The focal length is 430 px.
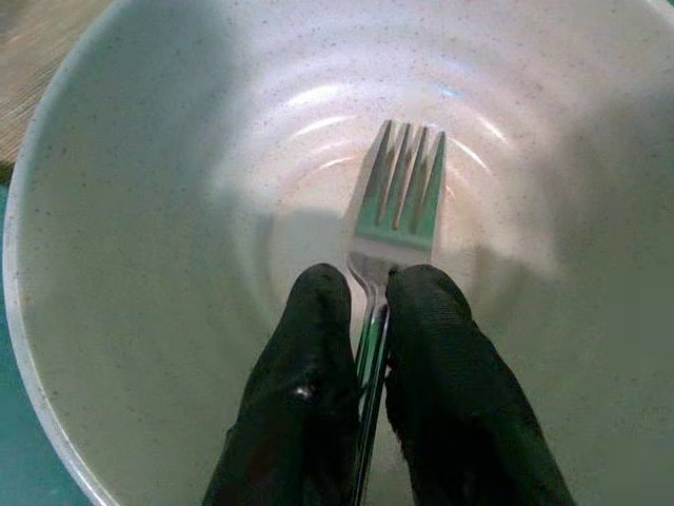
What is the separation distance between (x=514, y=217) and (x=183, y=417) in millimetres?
108

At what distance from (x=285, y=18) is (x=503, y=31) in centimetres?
6.0

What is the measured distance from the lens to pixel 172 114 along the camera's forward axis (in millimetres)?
116

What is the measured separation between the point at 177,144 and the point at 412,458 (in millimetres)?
100

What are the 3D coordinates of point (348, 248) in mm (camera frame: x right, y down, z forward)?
(3, 0, 123)

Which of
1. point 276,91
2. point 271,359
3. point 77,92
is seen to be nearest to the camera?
point 271,359

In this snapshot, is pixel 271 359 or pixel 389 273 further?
pixel 389 273

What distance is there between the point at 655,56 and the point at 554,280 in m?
0.060

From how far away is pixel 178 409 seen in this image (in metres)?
0.101

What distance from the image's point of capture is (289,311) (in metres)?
0.080

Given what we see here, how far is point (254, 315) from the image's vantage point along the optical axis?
4.98 inches

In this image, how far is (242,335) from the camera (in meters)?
0.122

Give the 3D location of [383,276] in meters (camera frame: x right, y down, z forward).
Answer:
(0.013, 0.008, 0.116)

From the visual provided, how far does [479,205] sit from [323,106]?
5.9cm

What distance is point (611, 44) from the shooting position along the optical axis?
103 mm

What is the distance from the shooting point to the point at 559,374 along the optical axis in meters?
0.113

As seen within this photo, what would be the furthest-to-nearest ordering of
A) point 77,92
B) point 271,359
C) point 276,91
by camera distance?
point 276,91 > point 77,92 > point 271,359

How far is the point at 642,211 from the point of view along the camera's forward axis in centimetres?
11.0

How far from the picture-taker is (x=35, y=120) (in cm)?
8.9

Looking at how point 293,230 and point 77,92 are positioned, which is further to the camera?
point 293,230

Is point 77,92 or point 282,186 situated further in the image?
point 282,186

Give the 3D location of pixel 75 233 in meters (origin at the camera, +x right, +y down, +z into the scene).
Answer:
(-0.060, -0.003, 0.098)

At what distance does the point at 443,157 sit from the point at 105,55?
9.5 cm
